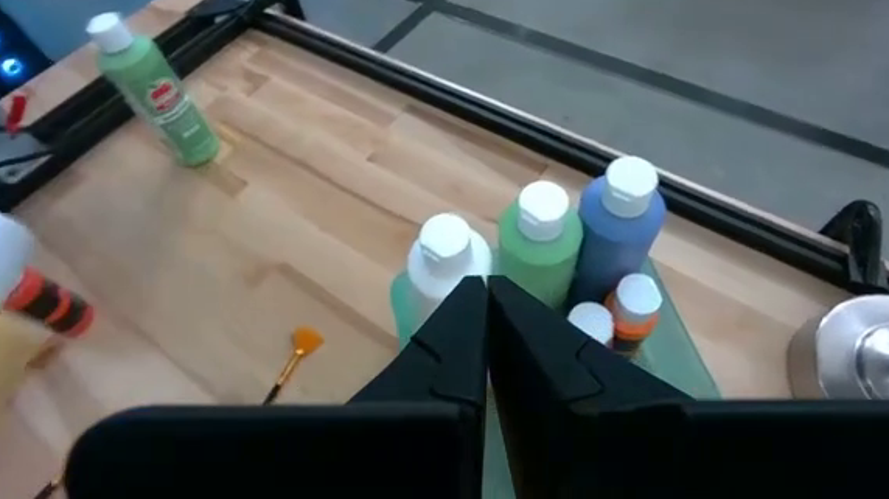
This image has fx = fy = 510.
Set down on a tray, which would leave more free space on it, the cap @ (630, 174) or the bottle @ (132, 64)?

the cap

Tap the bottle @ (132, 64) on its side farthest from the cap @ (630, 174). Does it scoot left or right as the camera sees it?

right

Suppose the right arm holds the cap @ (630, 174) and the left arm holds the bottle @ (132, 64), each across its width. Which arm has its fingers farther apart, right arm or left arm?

left arm

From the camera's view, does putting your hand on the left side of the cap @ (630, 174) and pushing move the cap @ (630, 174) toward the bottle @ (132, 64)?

no

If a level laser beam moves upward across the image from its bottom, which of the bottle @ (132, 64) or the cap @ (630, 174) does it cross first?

the cap

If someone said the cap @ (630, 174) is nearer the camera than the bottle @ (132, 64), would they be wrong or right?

right

